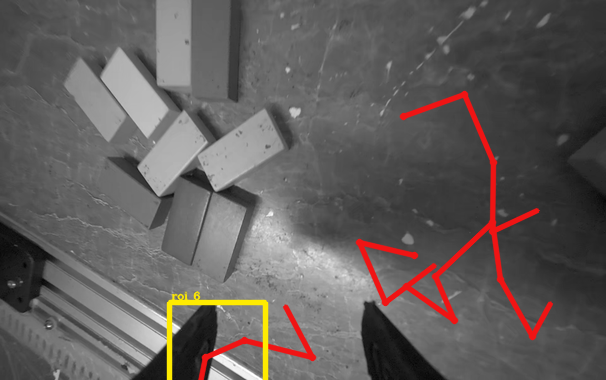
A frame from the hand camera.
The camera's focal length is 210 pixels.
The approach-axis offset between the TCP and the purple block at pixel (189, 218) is 7.2 cm.
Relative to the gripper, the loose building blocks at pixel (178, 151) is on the left.
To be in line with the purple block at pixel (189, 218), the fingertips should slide 7.9 cm left.
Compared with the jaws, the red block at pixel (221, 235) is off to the left.
